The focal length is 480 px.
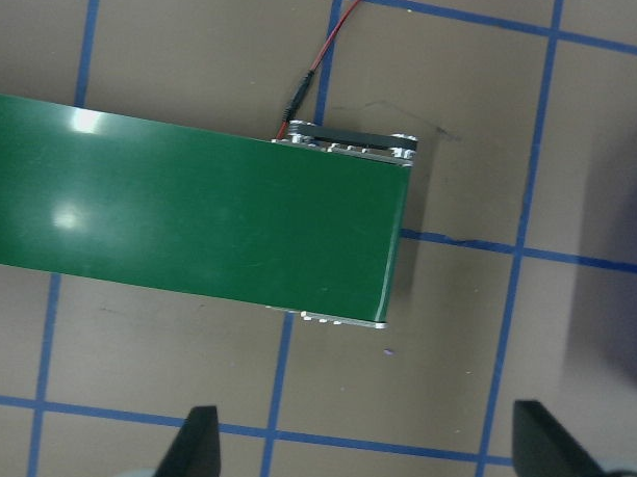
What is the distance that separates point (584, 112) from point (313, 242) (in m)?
0.326

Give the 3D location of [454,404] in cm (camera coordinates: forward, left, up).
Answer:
(52.7, -14.9, -18.3)

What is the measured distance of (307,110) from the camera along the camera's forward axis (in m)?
0.485

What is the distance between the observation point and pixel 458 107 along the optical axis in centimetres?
50.4

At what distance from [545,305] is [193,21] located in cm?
47.7

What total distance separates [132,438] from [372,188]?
1.211 ft

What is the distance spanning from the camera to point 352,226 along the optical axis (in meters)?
0.418

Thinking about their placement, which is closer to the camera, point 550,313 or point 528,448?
point 528,448

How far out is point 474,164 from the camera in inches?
20.00

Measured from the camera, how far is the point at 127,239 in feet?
1.369

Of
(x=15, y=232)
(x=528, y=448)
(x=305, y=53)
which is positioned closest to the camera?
(x=528, y=448)

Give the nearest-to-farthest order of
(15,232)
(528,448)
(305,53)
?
(528,448), (15,232), (305,53)

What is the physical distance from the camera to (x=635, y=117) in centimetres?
51.3

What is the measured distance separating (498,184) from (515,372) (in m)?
0.206

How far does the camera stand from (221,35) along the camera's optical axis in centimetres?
48.5

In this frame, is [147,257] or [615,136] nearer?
[147,257]

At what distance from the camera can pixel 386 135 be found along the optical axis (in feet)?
1.476

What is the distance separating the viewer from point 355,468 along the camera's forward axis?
52.6cm

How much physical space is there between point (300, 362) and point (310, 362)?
0.011 m

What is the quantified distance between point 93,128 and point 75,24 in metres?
0.147

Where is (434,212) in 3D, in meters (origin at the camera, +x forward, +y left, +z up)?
(0.500, -0.121, 0.027)

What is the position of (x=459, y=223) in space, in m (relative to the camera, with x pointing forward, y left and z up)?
(0.503, -0.148, 0.015)
